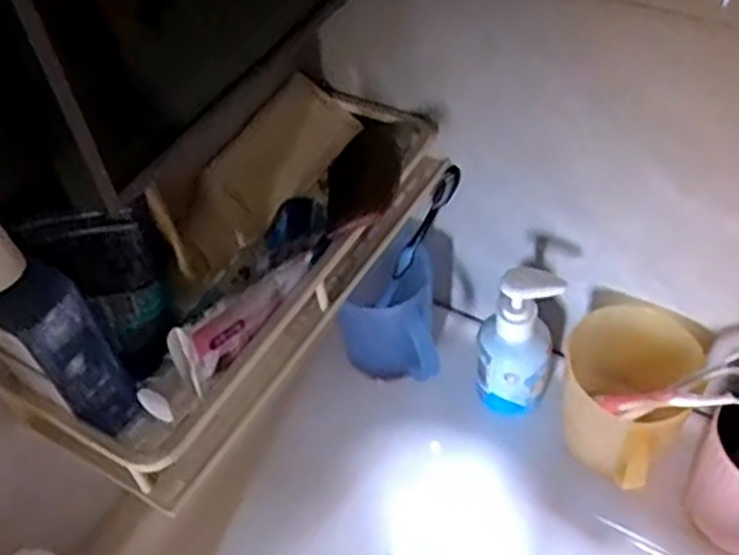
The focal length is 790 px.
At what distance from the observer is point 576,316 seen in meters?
0.593

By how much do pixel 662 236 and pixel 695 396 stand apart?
0.333 feet

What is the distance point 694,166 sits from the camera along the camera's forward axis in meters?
0.450

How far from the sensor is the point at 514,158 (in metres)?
0.526

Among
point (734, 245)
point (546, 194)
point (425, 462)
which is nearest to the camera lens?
point (734, 245)

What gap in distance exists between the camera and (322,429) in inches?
25.83

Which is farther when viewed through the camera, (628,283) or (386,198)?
(628,283)

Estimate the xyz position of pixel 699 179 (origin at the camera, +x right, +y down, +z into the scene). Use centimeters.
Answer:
(19.0, -5.6, 45.3)

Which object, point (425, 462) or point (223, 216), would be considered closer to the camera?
point (223, 216)

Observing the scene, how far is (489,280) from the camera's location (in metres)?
0.623

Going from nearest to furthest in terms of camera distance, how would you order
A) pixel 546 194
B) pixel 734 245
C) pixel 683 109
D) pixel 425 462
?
pixel 683 109 → pixel 734 245 → pixel 546 194 → pixel 425 462

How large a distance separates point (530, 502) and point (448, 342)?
0.479ft

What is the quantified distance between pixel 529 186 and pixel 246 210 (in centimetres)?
19.1

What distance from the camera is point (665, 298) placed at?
537 millimetres

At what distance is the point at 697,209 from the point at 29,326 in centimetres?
37.2

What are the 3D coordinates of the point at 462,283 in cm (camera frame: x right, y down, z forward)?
(7.6, 0.5, 64.6)

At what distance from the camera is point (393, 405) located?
651mm

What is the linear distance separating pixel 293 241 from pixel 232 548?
0.972 ft

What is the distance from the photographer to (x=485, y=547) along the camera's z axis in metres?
0.645

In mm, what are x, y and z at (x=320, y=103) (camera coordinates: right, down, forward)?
(-34, -122, 553)

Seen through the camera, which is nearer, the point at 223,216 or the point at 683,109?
the point at 683,109

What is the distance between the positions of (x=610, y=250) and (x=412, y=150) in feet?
0.496

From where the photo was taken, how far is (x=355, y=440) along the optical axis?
657 mm
